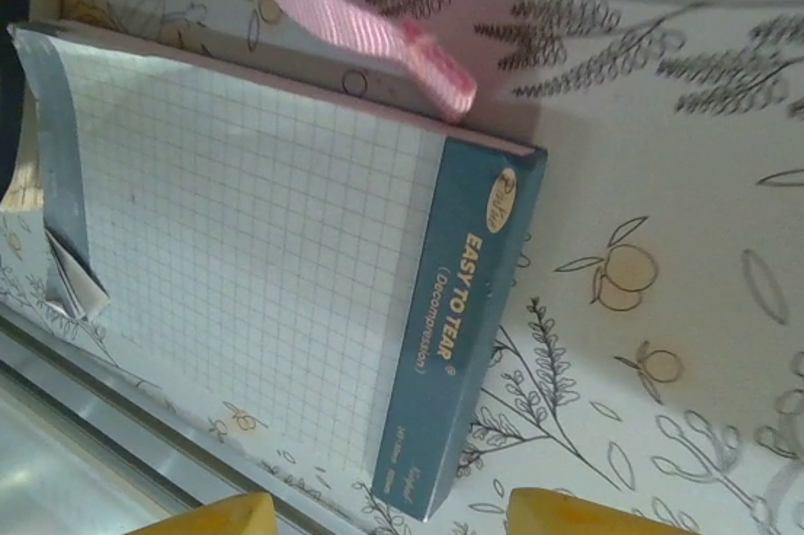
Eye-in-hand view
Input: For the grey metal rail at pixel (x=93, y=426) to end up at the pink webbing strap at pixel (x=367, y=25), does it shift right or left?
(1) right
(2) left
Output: 1
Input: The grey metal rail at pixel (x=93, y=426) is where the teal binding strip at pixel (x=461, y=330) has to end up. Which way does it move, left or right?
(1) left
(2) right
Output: 1
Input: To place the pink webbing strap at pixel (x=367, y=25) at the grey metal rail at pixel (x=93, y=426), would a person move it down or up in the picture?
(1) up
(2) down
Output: 2
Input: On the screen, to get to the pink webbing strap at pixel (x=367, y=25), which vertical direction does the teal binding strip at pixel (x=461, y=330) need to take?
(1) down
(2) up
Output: 2
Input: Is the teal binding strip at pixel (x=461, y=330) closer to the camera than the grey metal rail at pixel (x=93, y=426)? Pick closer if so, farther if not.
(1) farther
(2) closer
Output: 2
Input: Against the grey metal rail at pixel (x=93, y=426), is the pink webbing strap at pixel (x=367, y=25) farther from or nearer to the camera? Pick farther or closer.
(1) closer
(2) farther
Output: 1
